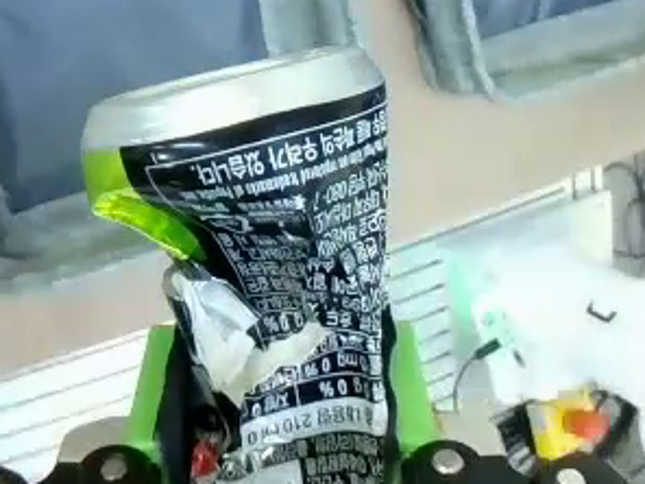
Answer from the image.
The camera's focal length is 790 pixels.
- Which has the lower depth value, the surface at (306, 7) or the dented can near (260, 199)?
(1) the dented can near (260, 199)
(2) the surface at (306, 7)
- 1
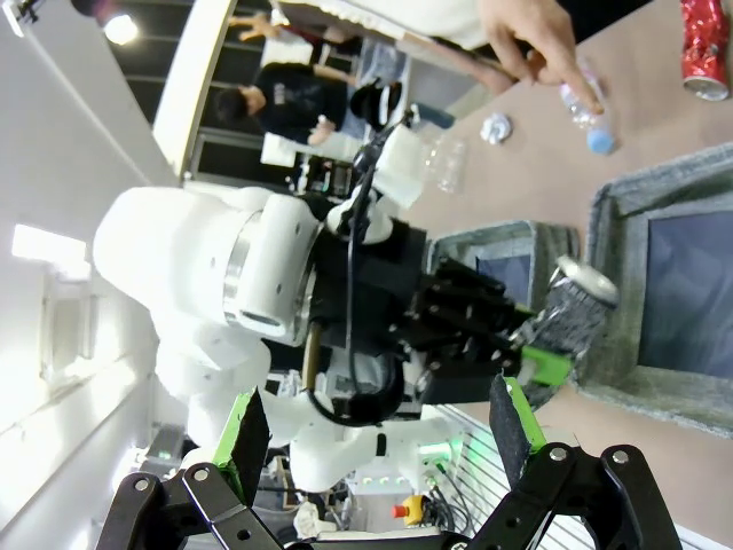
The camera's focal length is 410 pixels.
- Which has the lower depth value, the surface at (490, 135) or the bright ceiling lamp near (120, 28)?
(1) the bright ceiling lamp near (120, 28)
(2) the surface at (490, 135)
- 2
